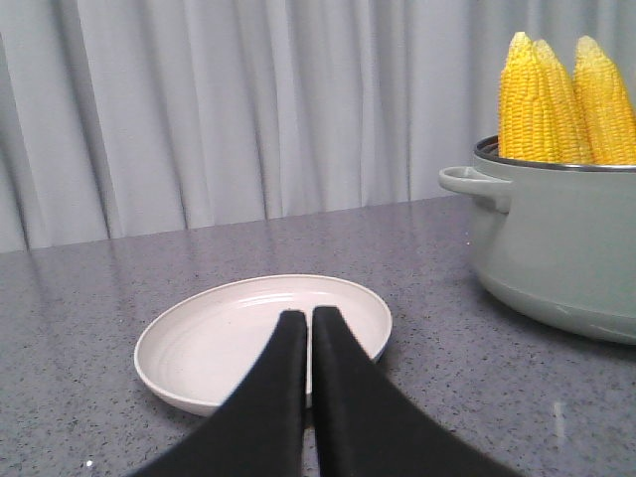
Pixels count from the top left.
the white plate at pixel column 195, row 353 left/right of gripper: Left
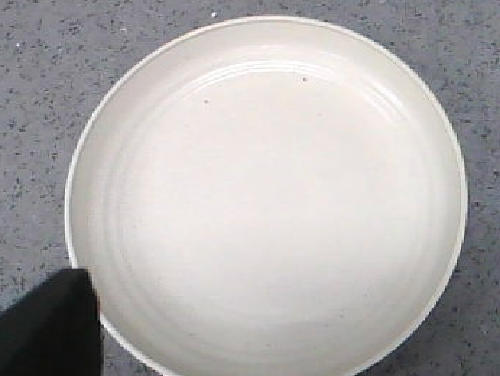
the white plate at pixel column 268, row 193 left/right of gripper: Left
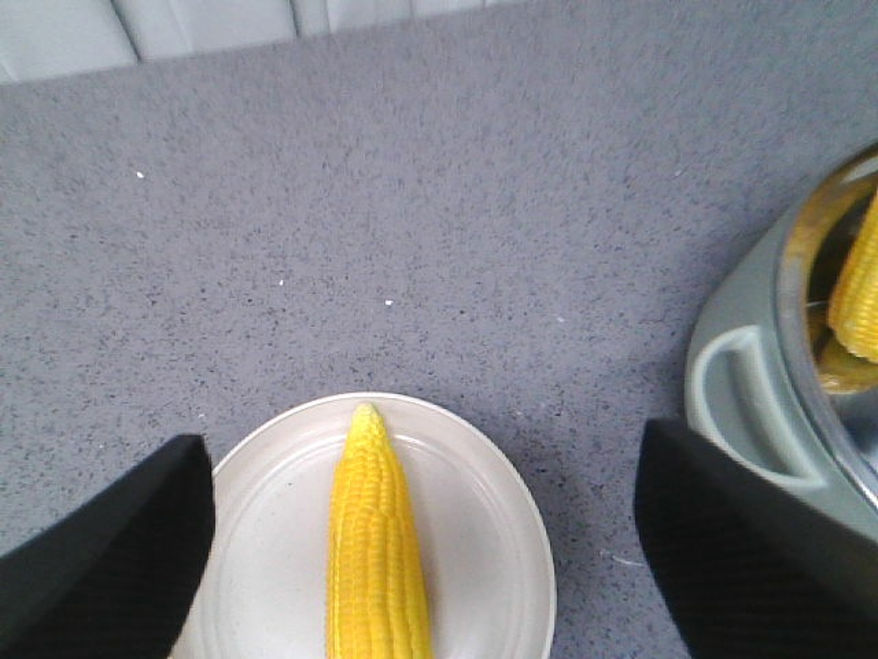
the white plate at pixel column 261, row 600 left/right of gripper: Left
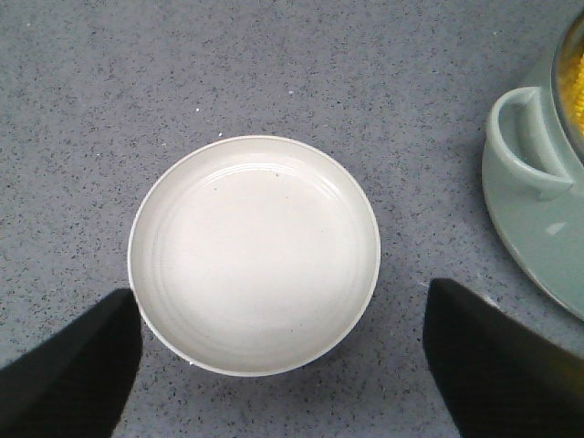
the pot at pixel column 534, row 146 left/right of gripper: Right
